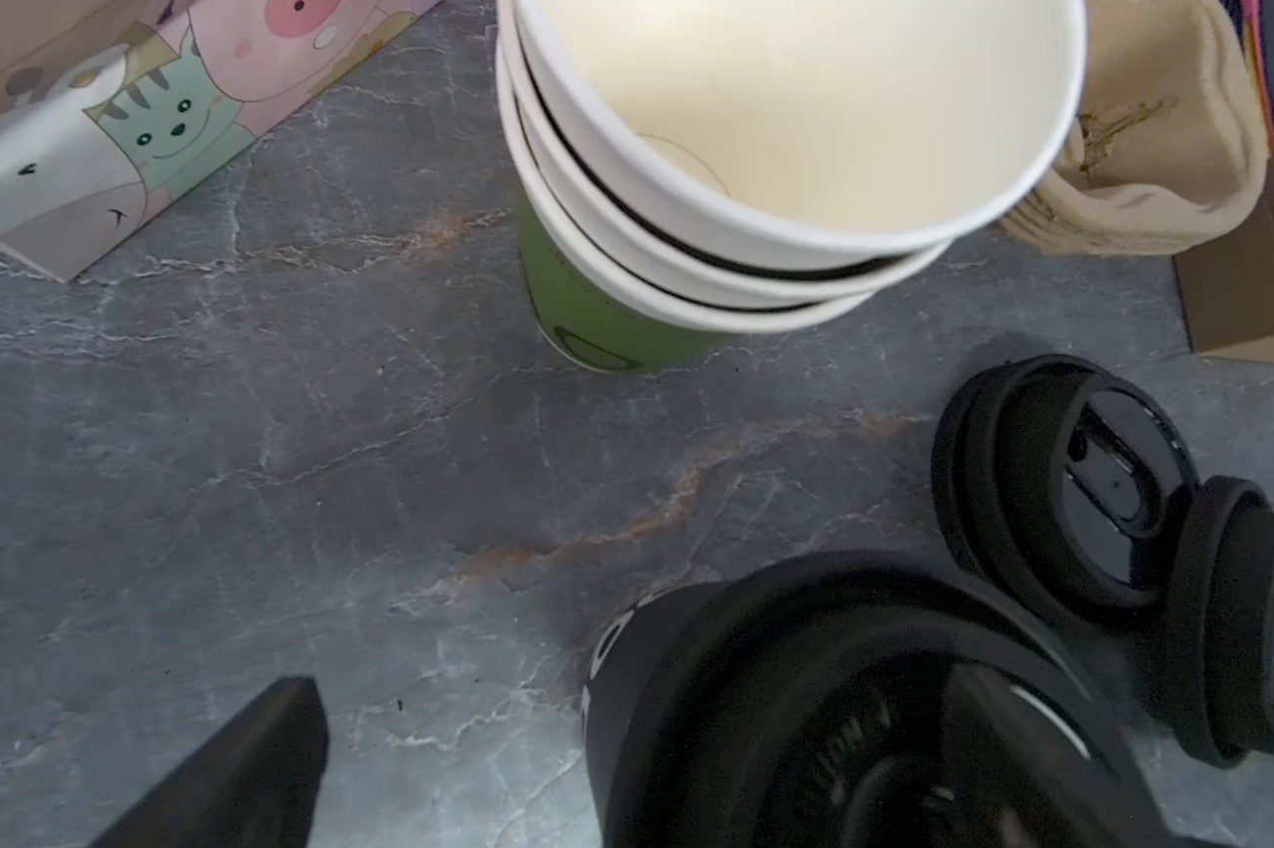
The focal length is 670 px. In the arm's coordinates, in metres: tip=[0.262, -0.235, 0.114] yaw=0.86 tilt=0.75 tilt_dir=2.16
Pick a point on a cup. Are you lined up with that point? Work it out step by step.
Cup: pixel (838, 741)
Going straight down, the gripper lands at: (528, 612)
Error right in the image ~ 0.026 m
Error up in the image ~ -0.001 m
Image right, in the arm's axes = (cos(yaw), sin(yaw)) = (cos(0.86), sin(0.86)) = (0.652, 0.758)
Image up, in the arm's axes = (-sin(yaw), cos(yaw)) = (-0.758, 0.652)
Move = error right * image right + error up * image up = 0.026 * (0.652, 0.758) + (-0.001) * (-0.758, 0.652) = (0.018, 0.019) m
Goal = tip + move = (0.262, -0.235) + (0.018, 0.019) = (0.280, -0.216) m
Length of the move = sqrt(0.018**2 + 0.019**2) = 0.026 m
Lined up (within 0.02 m)? 0.026 >= 0.02, so no
